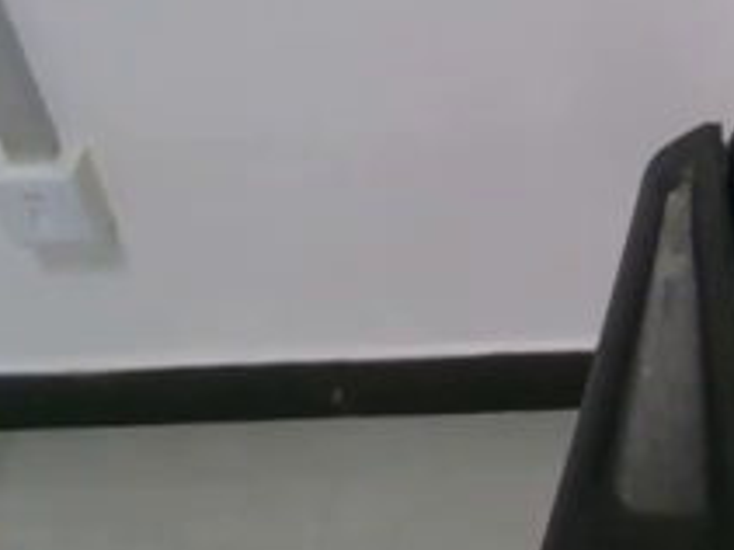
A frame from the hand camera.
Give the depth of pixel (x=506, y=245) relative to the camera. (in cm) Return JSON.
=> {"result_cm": 76.6}
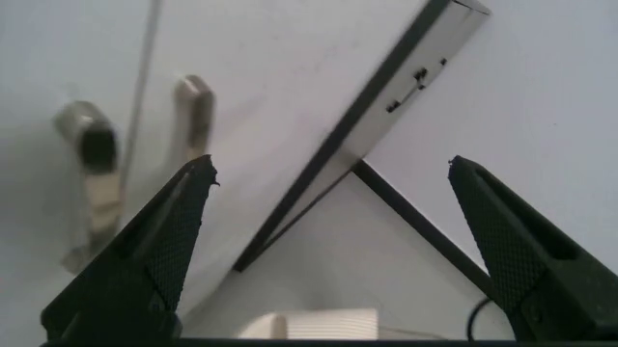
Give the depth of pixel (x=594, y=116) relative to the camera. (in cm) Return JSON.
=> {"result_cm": 93.9}
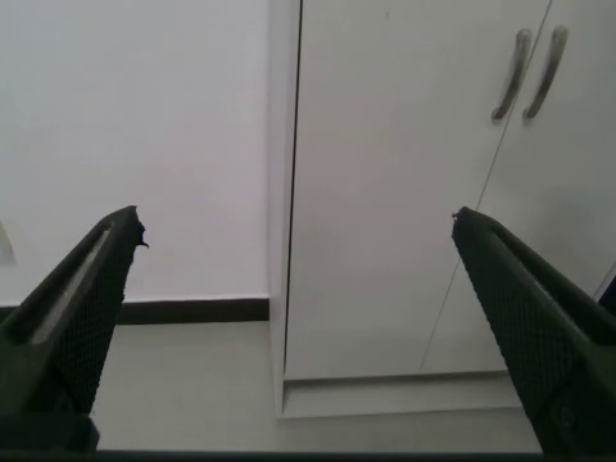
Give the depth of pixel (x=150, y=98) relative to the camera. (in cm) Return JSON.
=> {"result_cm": 57.2}
